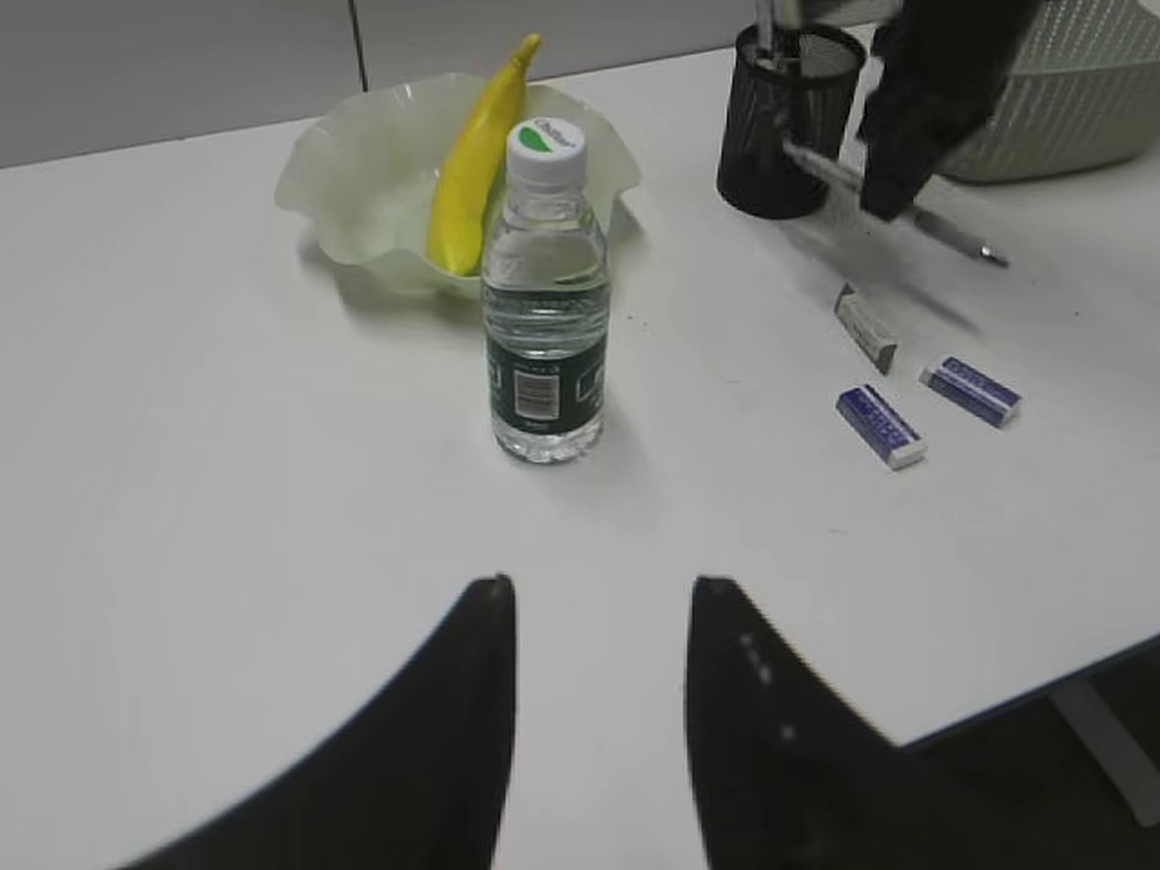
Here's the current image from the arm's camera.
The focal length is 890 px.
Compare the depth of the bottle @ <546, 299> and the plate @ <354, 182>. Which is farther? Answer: The plate
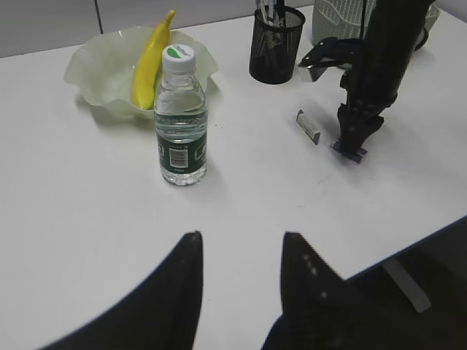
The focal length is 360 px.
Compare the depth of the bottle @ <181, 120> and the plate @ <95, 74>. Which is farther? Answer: The plate
